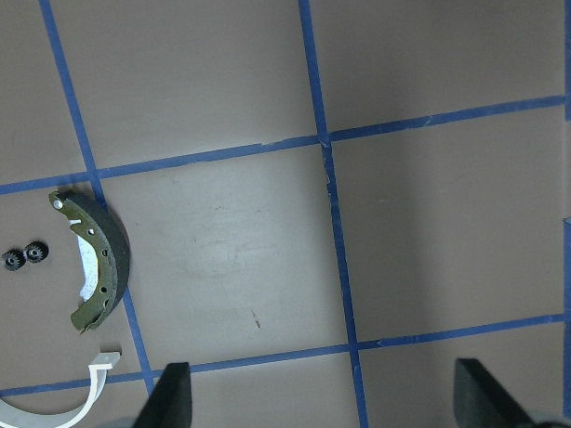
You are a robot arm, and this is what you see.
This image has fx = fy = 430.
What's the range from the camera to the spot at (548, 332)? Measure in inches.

18.9 in

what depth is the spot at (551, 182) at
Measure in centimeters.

44.0 cm

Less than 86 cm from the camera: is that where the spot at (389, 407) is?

yes

